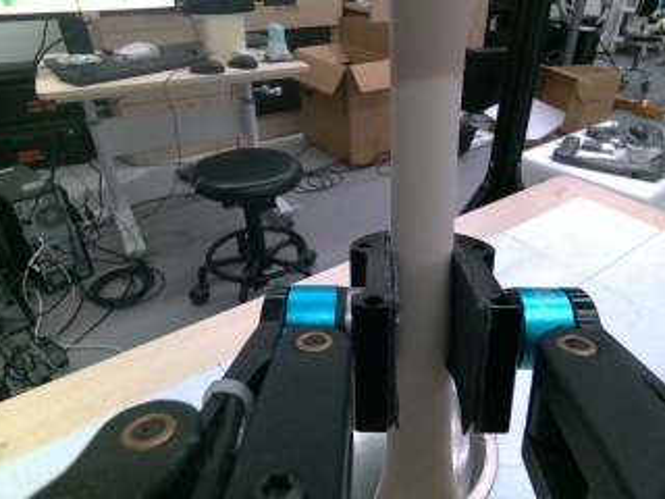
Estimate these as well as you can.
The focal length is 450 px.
In this image, the depth of the handle at [424, 154] is roughly 86 millimeters.
The range from the camera to point [21, 456] is 357 millimeters.
Seen from the camera, point [192, 304] lies at a depth of 1549 millimeters.
Measured point to point, the handle at [424, 154] and point [547, 213] are 651 millimeters apart.
The depth of point [40, 129] minus the depth of point [547, 213] comes out to 1799 millimeters.
Taking depth into account, point [21, 456] and point [192, 304] are 1215 millimeters apart.
Comparing point [111, 260] with point [408, 339], the object at greater depth is point [111, 260].
